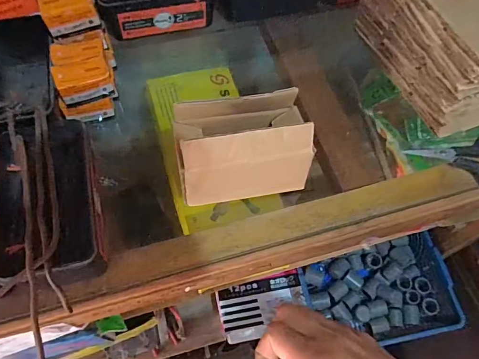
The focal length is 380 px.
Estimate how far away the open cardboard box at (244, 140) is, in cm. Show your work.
Opposite edges: (176, 156), (313, 137)
Actual size ≈ 13.1 cm
Apparent size = √((313 − 176)² + (156 − 137)²) = 138 px
Distance = focal length × actual size ÷ apparent size = 380 × 13.1 ÷ 138 = 36.1 cm
